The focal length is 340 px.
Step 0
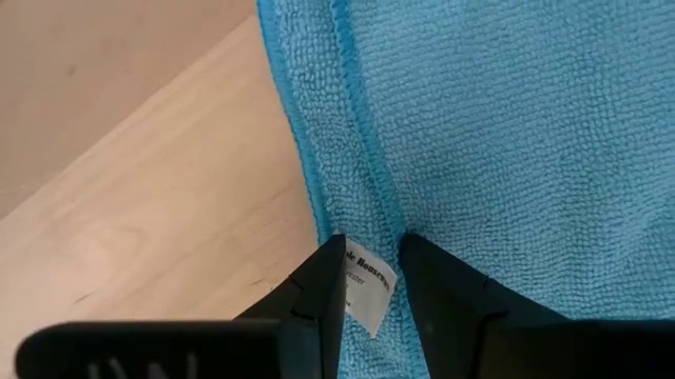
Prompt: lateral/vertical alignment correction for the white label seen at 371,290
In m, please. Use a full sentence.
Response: Before approaching the white label seen at 371,290, the arm must first move 0.000 m left and 0.011 m down.

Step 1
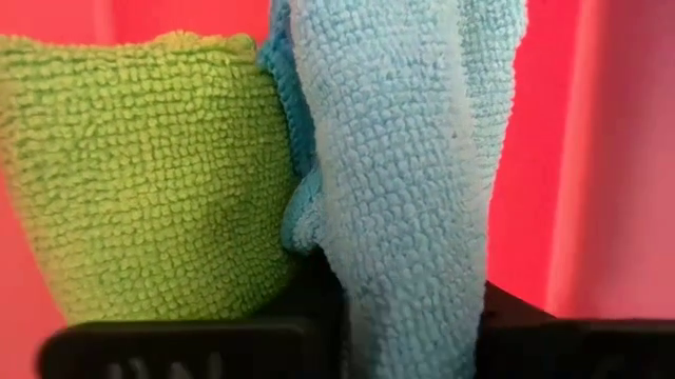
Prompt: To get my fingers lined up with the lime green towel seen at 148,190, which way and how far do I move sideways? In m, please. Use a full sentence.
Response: The lateral move that lines the hand up with the lime green towel seen at 148,190 is 0.049 m left.

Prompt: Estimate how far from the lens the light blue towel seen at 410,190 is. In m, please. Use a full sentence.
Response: The distance from the camera to the light blue towel seen at 410,190 is 0.064 m.

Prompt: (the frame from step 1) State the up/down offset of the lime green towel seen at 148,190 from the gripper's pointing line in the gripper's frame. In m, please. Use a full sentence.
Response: The TCP, moving up or down in the tool frame to center on the lime green towel seen at 148,190, needs to go 0.032 m up.

